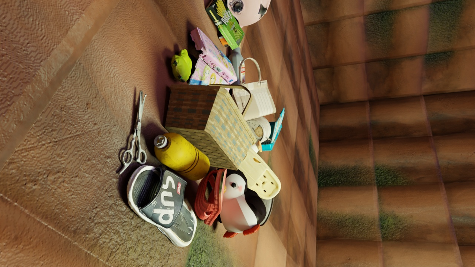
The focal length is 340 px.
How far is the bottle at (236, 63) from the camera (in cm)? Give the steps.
Edges: (235, 49), (239, 84)
Physical size across the view ~ 12.1 cm
Apparent size = sqrt((239 - 235)**2 + (84 - 49)**2) = 35 px
Depth = focal length * physical size / apparent size = 340 * 12.1 / 35 = 117.5 cm
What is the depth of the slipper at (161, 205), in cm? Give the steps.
Edges: (130, 176), (196, 229)
Physical size across the view ~ 17.4 cm
Apparent size = sqrt((196 - 130)**2 + (229 - 176)**2) = 85 px
Depth = focal length * physical size / apparent size = 340 * 17.4 / 85 = 69.6 cm
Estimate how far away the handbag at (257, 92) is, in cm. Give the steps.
Edges: (244, 58), (263, 116)
Physical size across the view ~ 20.1 cm
Apparent size = sqrt((263 - 244)**2 + (116 - 58)**2) = 61 px
Depth = focal length * physical size / apparent size = 340 * 20.1 / 61 = 112.0 cm
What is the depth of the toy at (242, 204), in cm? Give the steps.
Edges: (232, 170), (232, 237)
Physical size across the view ~ 18.9 cm
Apparent size = 237 - 170 = 67 px
Depth = focal length * physical size / apparent size = 340 * 18.9 / 67 = 95.9 cm
